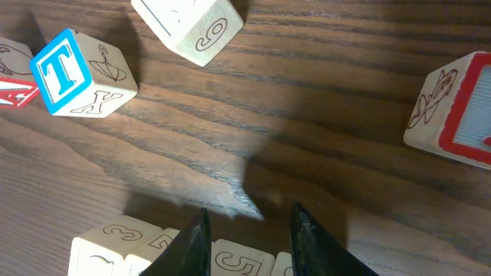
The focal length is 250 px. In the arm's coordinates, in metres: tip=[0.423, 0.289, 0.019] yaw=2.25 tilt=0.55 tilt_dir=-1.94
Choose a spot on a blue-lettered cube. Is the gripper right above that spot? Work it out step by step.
Blue-lettered cube: at (87, 85)
Where the gripper would land: (258, 211)
Gap right in the picture ~ -0.069 m
Gap up in the picture ~ 0.058 m
Picture right, in the arm's axes = (cos(yaw), sin(yaw)) = (cos(2.25), sin(2.25)) = (-0.628, 0.778)
Picture up, in the arm's axes = (-sin(yaw), cos(yaw)) = (-0.778, -0.628)
Move = gap right * picture right + gap up * picture up = -0.069 * (-0.628, 0.778) + 0.058 * (-0.778, -0.628) = (-0.002, -0.090) m
Goal = tip + move = (0.423, 0.289) + (-0.002, -0.090) = (0.421, 0.199) m
Length of the move = sqrt((-0.002)**2 + (-0.090)**2) = 0.090 m
Lined up (within 0.02 m)? 0.090 >= 0.02, so no
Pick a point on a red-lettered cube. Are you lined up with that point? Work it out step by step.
Red-lettered cube: at (19, 90)
Where the gripper would land: (258, 211)
Gap right in the picture ~ -0.143 m
Gap up in the picture ~ 0.064 m
Picture right, in the arm's axes = (cos(yaw), sin(yaw)) = (cos(2.25), sin(2.25)) = (-0.628, 0.778)
Picture up, in the arm's axes = (-sin(yaw), cos(yaw)) = (-0.778, -0.628)
Move = gap right * picture right + gap up * picture up = -0.143 * (-0.628, 0.778) + 0.064 * (-0.778, -0.628) = (0.040, -0.151) m
Goal = tip + move = (0.423, 0.289) + (0.040, -0.151) = (0.463, 0.138) m
Length of the move = sqrt(0.040**2 + (-0.151)**2) = 0.156 m
Lined up (within 0.02 m)? 0.156 >= 0.02, so no
